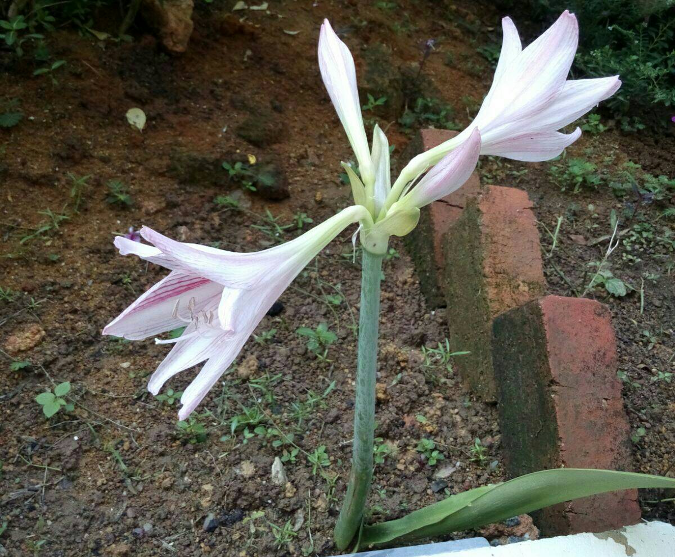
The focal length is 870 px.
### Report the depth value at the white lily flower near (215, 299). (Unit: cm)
52.6

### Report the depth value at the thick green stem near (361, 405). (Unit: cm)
58.2

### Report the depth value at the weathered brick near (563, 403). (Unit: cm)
69.4

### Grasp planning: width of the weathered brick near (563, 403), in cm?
9.9

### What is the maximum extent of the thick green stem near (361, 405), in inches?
7.8

